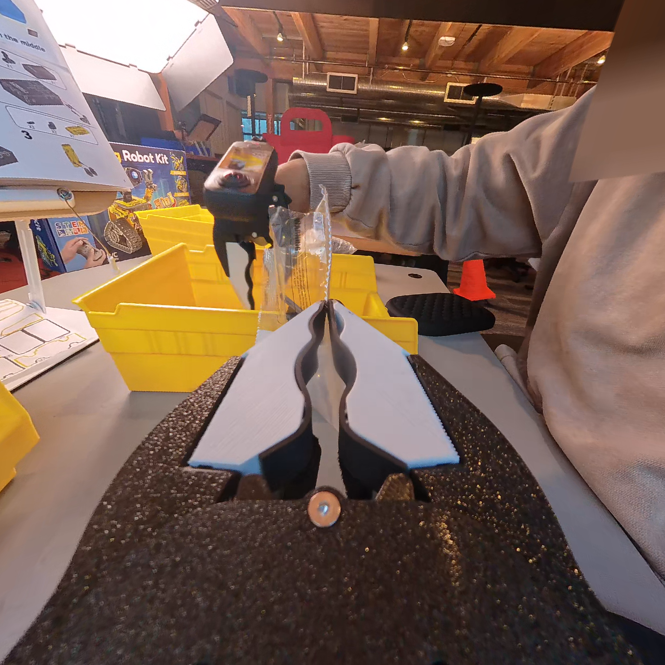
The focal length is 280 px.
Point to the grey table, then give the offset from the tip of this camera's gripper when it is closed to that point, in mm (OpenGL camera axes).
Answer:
(93, 414), offset (-215, -88, -99)

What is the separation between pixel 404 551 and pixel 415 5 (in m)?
4.205

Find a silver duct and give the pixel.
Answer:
(396, 90)

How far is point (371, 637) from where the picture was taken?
0.126 ft

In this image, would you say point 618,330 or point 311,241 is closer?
point 311,241

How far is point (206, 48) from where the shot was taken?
1.695 ft

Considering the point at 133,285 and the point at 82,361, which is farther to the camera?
the point at 82,361

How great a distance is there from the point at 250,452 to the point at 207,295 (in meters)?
0.411

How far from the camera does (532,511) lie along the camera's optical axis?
0.183 feet

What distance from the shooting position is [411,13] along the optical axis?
271.7 cm

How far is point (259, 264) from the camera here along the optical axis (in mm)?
408

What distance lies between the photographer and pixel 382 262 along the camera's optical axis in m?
0.839

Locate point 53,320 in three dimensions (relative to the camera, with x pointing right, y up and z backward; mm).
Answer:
(-345, 15, -345)

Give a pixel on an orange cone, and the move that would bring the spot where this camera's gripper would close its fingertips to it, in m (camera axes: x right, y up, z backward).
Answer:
[474, 280], offset (1.214, 0.429, -2.236)

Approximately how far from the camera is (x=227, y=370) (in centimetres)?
9.0

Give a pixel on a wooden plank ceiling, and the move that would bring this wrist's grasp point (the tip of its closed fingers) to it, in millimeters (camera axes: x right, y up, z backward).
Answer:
(450, 39), offset (1814, 4502, -4150)

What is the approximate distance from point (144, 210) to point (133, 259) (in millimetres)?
114

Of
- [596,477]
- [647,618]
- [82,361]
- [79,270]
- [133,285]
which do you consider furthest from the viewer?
[79,270]

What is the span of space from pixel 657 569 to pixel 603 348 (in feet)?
0.508

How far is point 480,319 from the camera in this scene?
0.465m

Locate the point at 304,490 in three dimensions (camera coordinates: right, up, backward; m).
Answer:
(-0.020, -0.117, -0.206)
